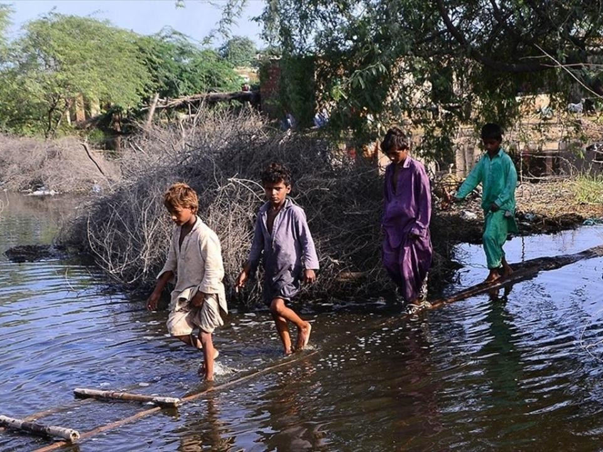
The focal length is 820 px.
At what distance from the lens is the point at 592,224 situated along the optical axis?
548 inches

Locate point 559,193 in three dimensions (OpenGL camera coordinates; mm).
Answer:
(5282, 661, -16649)

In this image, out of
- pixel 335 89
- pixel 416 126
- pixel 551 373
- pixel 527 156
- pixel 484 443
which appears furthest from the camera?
pixel 527 156

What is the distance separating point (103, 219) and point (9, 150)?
2009cm

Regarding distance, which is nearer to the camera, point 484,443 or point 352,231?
point 484,443

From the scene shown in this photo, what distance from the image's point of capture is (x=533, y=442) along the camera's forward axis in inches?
195

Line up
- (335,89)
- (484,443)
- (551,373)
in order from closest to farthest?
(484,443) < (551,373) < (335,89)

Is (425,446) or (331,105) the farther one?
(331,105)

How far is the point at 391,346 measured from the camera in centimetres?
728

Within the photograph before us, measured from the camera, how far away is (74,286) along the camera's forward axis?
37.6 ft

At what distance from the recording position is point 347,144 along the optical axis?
402 inches

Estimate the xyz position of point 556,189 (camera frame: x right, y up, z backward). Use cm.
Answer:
(531, 76, -1693)

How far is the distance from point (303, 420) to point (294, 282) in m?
1.73

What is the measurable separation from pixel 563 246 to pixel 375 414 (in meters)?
7.16

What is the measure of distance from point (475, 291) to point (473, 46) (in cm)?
313

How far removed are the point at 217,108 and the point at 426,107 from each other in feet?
14.6

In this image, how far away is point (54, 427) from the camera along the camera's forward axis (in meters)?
5.58

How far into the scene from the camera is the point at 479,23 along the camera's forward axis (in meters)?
10.1

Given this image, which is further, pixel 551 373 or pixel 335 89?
pixel 335 89

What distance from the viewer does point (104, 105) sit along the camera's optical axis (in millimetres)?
39770

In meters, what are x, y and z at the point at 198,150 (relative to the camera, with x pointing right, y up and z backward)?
(-1.32, 0.97, -10.69)

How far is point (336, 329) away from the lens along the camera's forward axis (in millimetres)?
8040

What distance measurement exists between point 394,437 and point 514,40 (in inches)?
251
